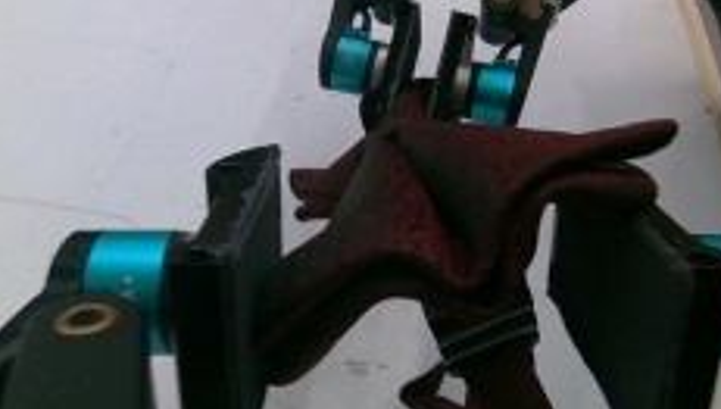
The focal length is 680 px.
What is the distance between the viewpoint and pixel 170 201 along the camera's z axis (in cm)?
32.4

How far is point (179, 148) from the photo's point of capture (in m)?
0.35

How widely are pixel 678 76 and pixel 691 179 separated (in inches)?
3.36

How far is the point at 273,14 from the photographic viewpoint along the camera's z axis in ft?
1.42

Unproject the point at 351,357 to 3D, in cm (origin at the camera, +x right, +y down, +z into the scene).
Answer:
(-0.4, 6.0, 26.9)

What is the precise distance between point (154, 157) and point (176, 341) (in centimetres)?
28.1

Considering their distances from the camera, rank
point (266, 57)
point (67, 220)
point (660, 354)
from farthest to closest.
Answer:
point (266, 57)
point (67, 220)
point (660, 354)

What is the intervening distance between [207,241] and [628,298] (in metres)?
0.05

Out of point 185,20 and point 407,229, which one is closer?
point 407,229

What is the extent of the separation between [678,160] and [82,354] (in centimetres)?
34.0

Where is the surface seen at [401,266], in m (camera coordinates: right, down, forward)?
(0.005, 0.007, 0.083)

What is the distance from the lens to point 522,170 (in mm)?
81

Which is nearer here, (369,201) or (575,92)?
(369,201)

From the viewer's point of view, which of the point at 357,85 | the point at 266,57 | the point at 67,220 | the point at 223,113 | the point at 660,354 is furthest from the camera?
the point at 266,57

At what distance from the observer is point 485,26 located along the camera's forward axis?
17.7 cm

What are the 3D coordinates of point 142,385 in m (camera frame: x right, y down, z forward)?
(-0.019, 0.016, 0.060)

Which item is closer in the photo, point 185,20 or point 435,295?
point 435,295

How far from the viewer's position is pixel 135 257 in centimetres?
8.1

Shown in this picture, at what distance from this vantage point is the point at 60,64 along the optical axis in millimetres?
397

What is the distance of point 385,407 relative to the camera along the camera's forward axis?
0.838 feet

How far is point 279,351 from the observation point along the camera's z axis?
0.09m

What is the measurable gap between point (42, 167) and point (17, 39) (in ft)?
0.41
